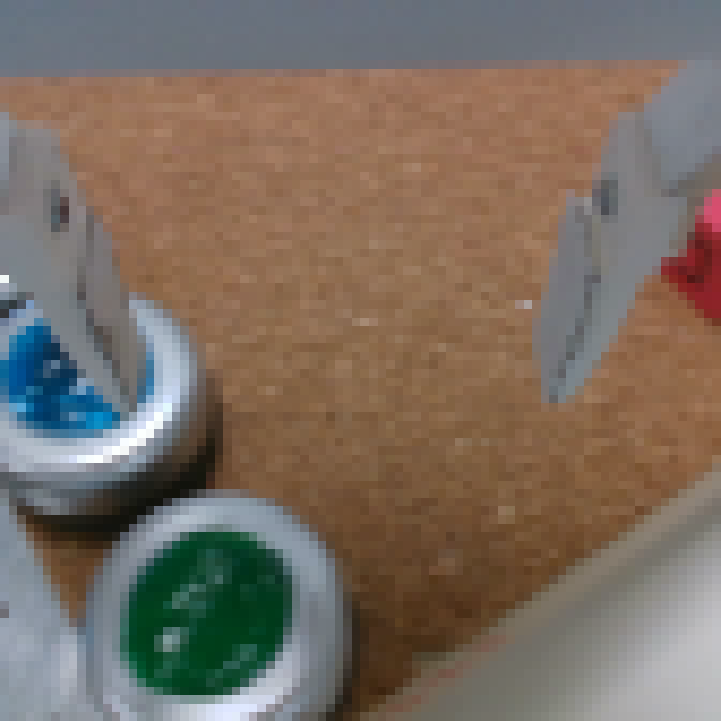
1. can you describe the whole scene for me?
a gripper with two grey metal jaws is open over a speckled brown board. two round silver things with coloured centres, one blue and one green, sit at the left and bottom left. part of a red or pink block shows at the right edge, and there's a pale area in the bottom right corner.
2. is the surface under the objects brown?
yes, it's brown
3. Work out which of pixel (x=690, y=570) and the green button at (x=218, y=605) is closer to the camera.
The green button at (x=218, y=605)
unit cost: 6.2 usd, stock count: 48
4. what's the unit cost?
6.2 usd
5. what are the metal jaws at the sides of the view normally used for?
they're used for gripping and picking things up.
